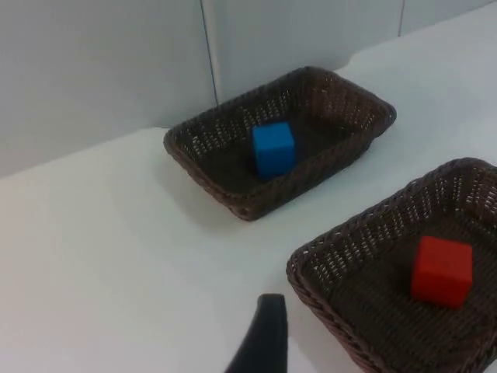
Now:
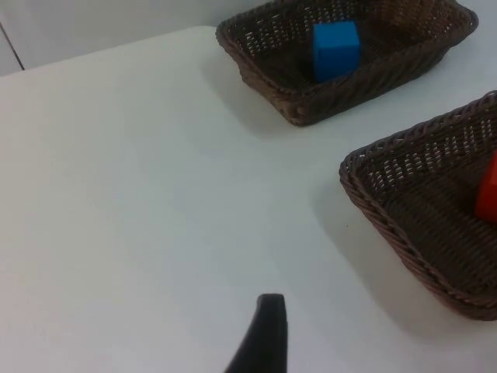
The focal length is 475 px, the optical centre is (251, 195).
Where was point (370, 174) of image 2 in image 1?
[315, 268]
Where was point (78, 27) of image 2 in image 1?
[31, 142]
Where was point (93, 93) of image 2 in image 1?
[49, 204]
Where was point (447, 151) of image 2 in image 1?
[381, 238]
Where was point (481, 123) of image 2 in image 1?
[408, 209]
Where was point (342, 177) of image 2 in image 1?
[289, 276]
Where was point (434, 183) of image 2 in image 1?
[373, 267]
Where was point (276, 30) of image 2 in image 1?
[219, 132]
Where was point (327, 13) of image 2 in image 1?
[264, 112]
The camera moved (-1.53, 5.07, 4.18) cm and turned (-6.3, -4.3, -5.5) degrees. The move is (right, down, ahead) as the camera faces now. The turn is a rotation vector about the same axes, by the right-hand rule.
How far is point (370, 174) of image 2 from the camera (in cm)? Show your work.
Match in image 1: (315, 268)
Lens distortion: small
Corrected for the turn = (315, 268) rotated by (6.3, 4.3, 5.5) degrees = (346, 223)
Disparity in y = 223 - 174 = 49 px
Pixels from centre = 223 - 195 = 28 px
Depth = (focal length · move down - pixels from centre · move ahead) / disparity = (475 · 5.07 - 28 · 4.18) / 49 = (2408.25 - 117.04) / 49 = 2291.21 / 49 = 46.8 cm
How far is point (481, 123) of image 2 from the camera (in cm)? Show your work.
Match in image 1: (408, 209)
Lens distortion: small
Corrected for the turn = (408, 209) rotated by (6.3, 4.3, 5.5) degrees = (449, 174)
Disparity in y = 174 - 123 = 51 px
Pixels from centre = 174 - 195 = -21 px
Depth = (focal length · move down - pixels from centre · move ahead) / disparity = (475 · 5.07 - (-21) · 4.18) / 51 = (2408.25 - (-87.78)) / 51 = 2496.03 / 51 = 48.9 cm
